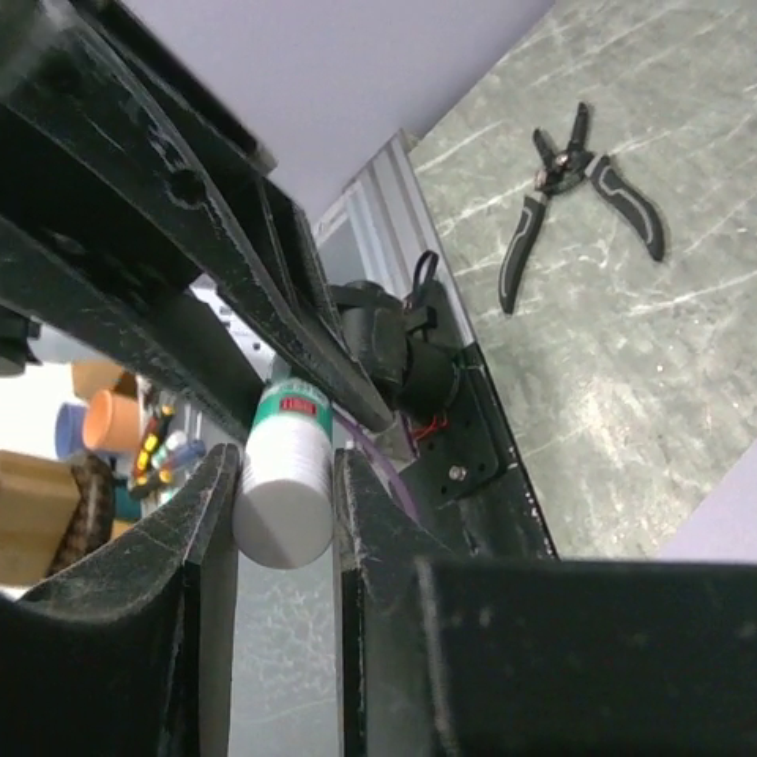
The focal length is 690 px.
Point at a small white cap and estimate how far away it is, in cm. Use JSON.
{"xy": [284, 511], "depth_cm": 12.4}
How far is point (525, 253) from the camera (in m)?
0.556
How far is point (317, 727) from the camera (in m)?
0.605
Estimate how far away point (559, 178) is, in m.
0.546
